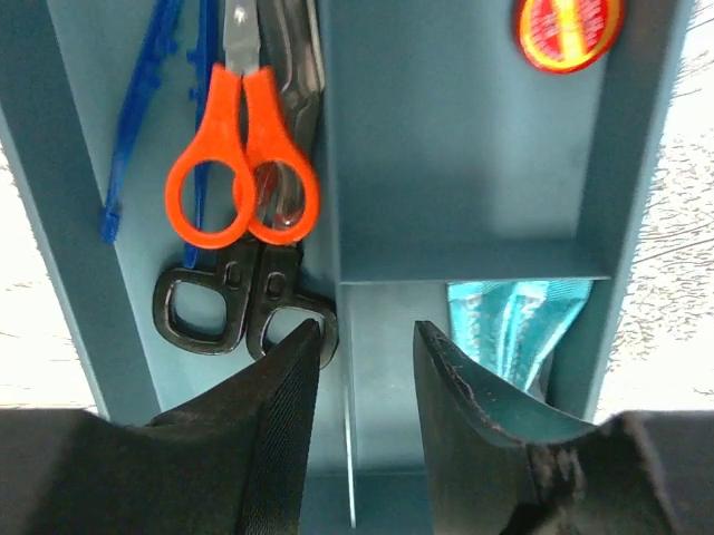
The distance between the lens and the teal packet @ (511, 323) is 16.1cm.
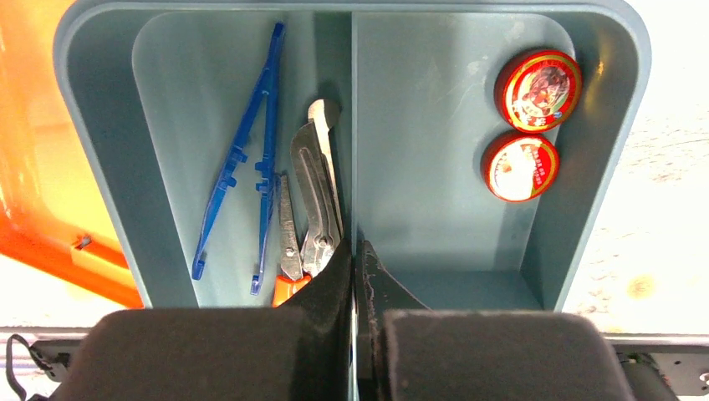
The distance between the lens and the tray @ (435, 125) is 13.6cm.
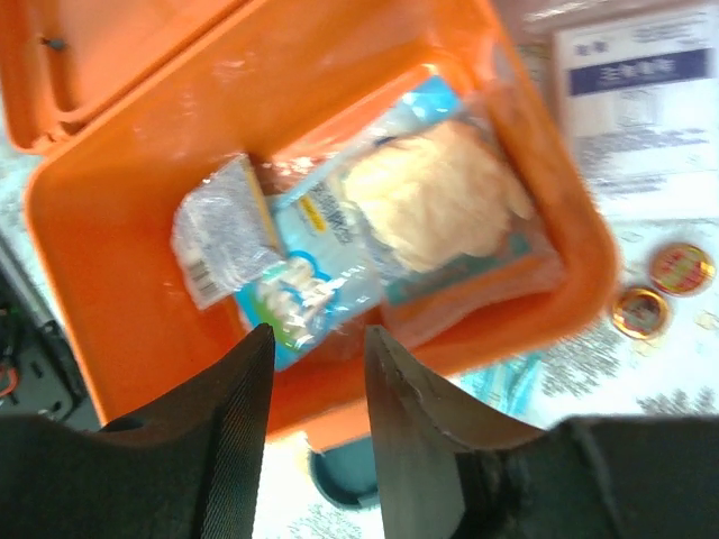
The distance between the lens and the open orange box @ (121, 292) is 24.8cm.
